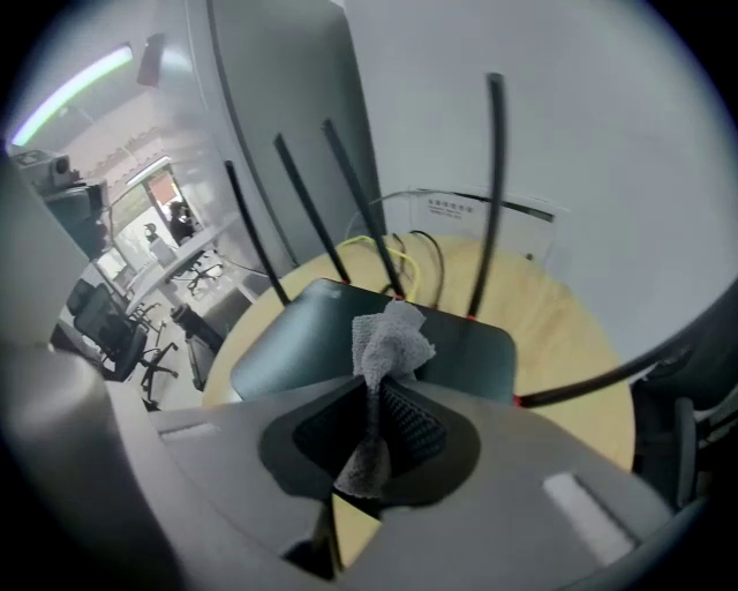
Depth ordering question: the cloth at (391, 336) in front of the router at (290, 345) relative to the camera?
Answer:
Yes
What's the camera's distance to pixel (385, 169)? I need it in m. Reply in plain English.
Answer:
Pixel (385, 169) sits 0.389 m from the camera.
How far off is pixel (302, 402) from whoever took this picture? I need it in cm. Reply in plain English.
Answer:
Along the camera's viewing axis, pixel (302, 402) is 6.8 cm out.
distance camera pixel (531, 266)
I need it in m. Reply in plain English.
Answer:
From the lens, pixel (531, 266) is about 0.250 m away.
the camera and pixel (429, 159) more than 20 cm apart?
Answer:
Yes
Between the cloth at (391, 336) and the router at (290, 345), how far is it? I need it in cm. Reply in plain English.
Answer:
The actual distance between the router at (290, 345) and the cloth at (391, 336) is close to 11.9 cm.
